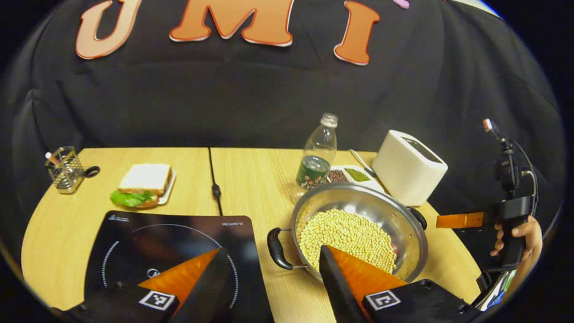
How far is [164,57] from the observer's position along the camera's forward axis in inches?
14.87

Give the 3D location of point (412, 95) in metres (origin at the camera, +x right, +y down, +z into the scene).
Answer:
(0.498, -0.292, 0.612)

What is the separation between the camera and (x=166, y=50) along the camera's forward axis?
0.367 metres

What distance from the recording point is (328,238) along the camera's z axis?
1.043 ft

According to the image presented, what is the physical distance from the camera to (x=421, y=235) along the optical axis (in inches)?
11.16

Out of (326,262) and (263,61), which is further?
(263,61)

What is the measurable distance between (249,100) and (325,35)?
312 mm

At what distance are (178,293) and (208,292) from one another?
1.7 cm

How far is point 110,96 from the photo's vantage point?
0.383 meters

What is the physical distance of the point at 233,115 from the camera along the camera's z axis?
555mm

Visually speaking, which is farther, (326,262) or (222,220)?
(222,220)

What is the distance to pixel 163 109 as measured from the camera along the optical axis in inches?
18.81

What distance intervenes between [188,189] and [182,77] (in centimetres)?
34.4

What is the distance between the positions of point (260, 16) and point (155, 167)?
507 millimetres

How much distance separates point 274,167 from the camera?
552 mm

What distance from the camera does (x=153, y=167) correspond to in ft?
1.273

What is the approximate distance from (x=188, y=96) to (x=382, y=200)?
57.6 cm

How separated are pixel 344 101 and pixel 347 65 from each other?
0.457 feet

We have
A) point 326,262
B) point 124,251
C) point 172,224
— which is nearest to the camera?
point 326,262

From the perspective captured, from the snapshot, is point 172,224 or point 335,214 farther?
point 335,214

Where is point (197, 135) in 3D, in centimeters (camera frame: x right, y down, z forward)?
(-27.9, -9.4, 56.7)

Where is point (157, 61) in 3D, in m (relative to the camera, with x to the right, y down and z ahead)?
(-0.341, -0.313, 0.379)

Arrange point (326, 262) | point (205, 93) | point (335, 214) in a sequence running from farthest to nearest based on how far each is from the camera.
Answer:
point (205, 93) > point (335, 214) > point (326, 262)
